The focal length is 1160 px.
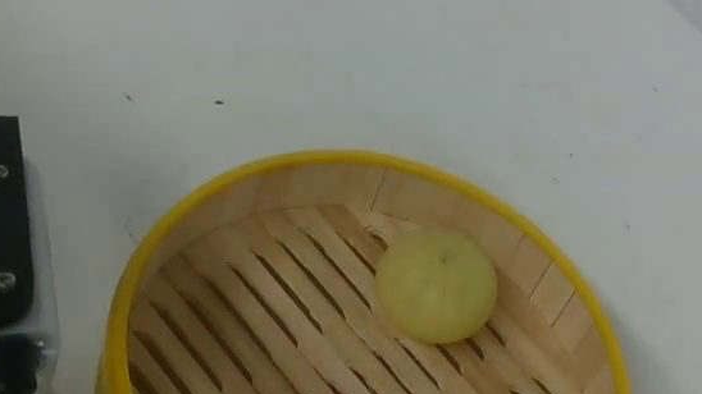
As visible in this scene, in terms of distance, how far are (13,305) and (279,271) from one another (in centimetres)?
21.8

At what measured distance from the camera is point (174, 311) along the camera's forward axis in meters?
0.511

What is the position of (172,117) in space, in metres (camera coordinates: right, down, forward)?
(-0.095, -0.042, 0.623)

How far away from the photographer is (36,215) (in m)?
0.353

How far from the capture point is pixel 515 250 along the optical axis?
54.9 cm

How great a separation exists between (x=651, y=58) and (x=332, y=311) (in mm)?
331

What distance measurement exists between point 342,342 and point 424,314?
0.041m

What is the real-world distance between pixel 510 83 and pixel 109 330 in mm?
333

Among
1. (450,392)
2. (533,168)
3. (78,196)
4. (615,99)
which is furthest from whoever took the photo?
(615,99)

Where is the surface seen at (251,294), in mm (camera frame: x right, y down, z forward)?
(-45, 45, 528)

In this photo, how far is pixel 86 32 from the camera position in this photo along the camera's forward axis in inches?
25.51

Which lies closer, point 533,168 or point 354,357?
point 354,357

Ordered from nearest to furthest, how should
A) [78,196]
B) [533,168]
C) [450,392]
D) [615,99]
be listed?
[450,392] < [78,196] < [533,168] < [615,99]

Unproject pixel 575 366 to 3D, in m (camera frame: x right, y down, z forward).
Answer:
(0.105, 0.079, 0.533)

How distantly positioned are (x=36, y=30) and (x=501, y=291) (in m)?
0.289

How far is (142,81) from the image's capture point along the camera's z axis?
0.635m

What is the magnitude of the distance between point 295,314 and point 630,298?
19.7 centimetres

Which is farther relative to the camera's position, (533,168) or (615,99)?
(615,99)

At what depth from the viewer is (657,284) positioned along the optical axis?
0.627 metres

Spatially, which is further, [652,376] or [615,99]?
[615,99]

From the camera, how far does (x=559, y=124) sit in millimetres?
691

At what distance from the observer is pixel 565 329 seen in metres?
0.538

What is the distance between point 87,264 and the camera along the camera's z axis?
0.551m
